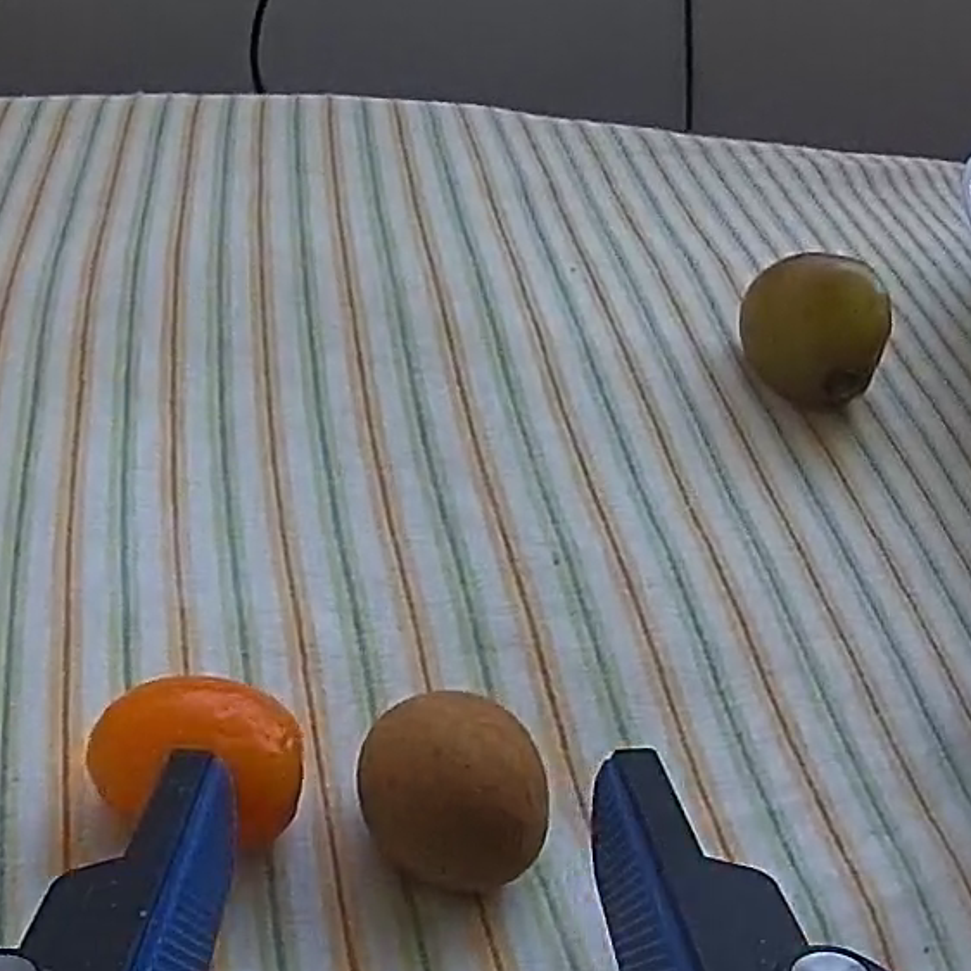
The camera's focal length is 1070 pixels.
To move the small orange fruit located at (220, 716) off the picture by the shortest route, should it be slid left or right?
Left
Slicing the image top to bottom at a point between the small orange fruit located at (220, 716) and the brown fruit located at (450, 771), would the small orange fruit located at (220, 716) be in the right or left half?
Left
